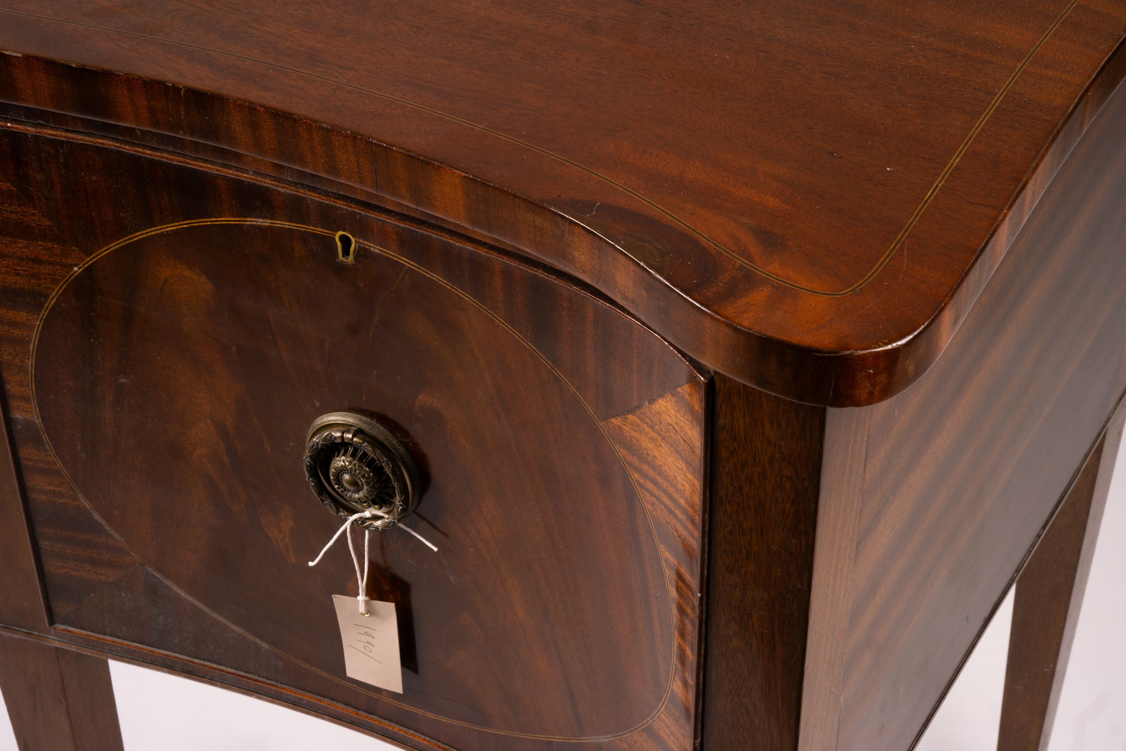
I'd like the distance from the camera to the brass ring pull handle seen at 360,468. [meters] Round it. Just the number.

0.94

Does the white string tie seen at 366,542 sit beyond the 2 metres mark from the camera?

nope

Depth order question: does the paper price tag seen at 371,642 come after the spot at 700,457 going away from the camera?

yep

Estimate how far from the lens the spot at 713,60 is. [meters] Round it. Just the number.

0.92

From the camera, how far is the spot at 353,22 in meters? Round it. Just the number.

0.95

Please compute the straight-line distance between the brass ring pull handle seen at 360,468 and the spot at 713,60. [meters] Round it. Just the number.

0.23

